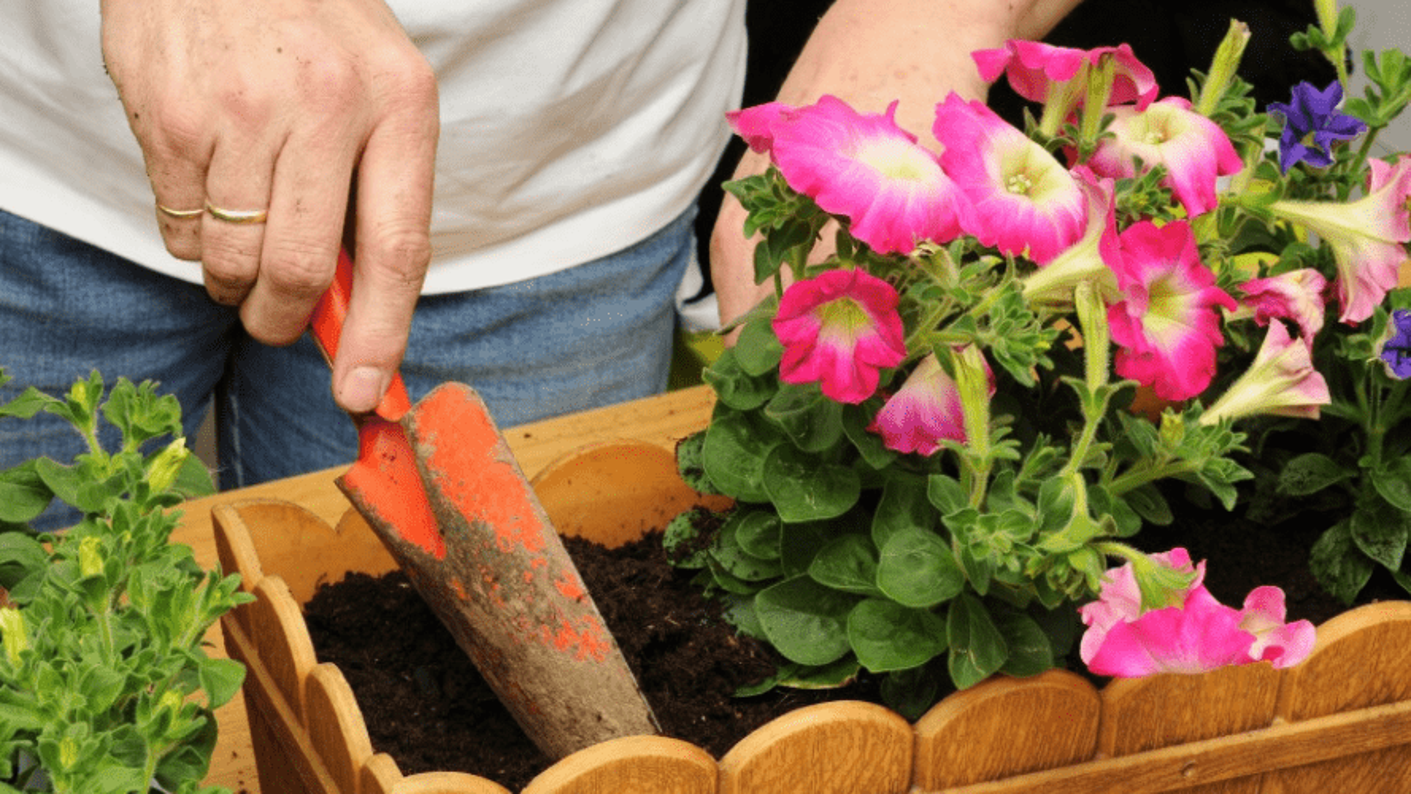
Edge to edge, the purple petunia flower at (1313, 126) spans 3 centimeters.
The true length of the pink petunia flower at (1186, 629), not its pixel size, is 6 centimeters.
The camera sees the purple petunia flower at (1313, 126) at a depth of 76 centimeters.
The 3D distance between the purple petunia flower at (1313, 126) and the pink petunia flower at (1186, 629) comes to 22 centimeters.
